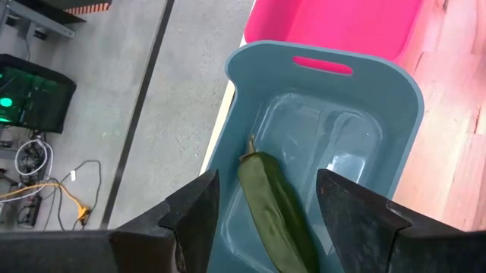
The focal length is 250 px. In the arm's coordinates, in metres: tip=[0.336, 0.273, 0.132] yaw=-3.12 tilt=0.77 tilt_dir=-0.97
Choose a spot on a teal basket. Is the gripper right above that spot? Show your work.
Teal basket: at (332, 118)
Going straight down, the gripper lands at: (326, 194)
Gap right in the image ≈ 0.012 m
Gap up in the image ≈ 0.069 m
Image right, in the arm's axes = (cos(yaw), sin(yaw)) = (cos(-3.12), sin(-3.12)) = (-1.000, -0.022)
Image up, in the arm's axes = (-sin(yaw), cos(yaw)) = (0.022, -1.000)
Move = gap right × image right + gap up × image up = 0.012 × (-1.000, -0.022) + 0.069 × (0.022, -1.000) = (-0.010, -0.069) m
New position = tip + move = (0.336, 0.273) + (-0.010, -0.069) = (0.326, 0.204) m
Distance to move = √((-0.010)² + (-0.069)²) = 0.070 m
Lined up (within 0.02 m)? 0.070 ≥ 0.02, so no
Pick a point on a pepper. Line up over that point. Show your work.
Pepper: at (276, 208)
Going straight down, the gripper lands at: (326, 194)
Gap right in the image ≈ -0.037 m
Gap up in the image ≈ -0.012 m
Image right, in the arm's axes = (cos(yaw), sin(yaw)) = (cos(-3.12), sin(-3.12)) = (-1.000, -0.022)
Image up, in the arm's axes = (-sin(yaw), cos(yaw)) = (0.022, -1.000)
Move = gap right × image right + gap up × image up = -0.037 × (-1.000, -0.022) + (-0.012) × (0.022, -1.000) = (0.037, 0.013) m
New position = tip + move = (0.336, 0.273) + (0.037, 0.013) = (0.373, 0.286) m
Distance to move = √(0.037² + 0.013²) = 0.039 m
Lined up before the move (within 0.02 m)? 0.039 ≥ 0.02, so no
